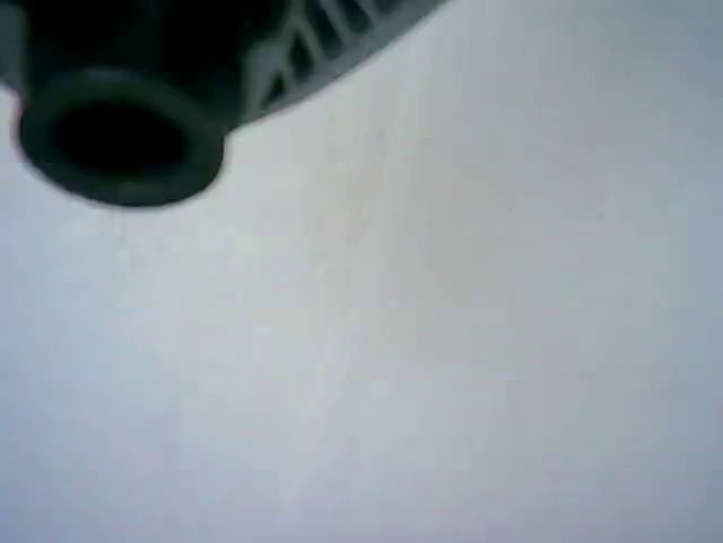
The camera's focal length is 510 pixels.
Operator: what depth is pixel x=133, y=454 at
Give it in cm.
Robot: Maybe 27.0 cm.
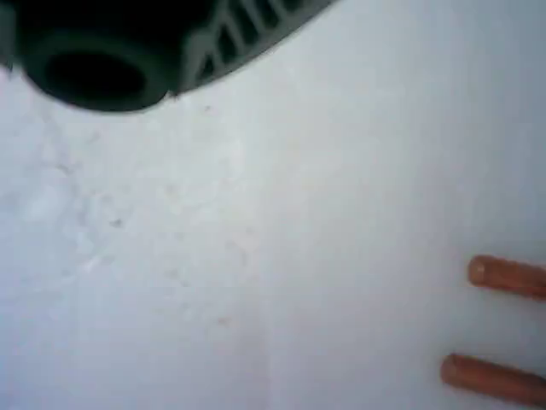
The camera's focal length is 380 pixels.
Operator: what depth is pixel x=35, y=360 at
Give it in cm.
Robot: Maybe 24.4 cm.
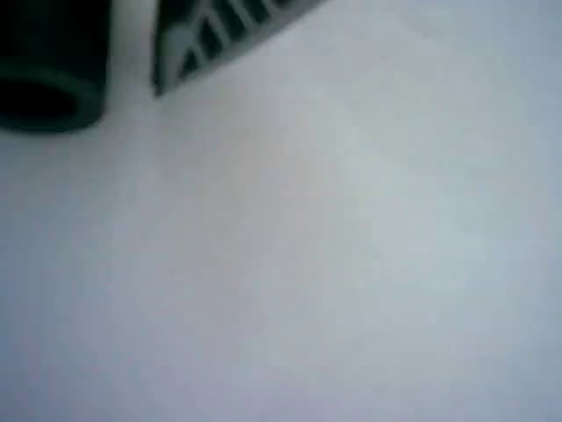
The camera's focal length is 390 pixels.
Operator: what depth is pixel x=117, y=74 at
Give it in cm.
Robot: Maybe 12.0 cm.
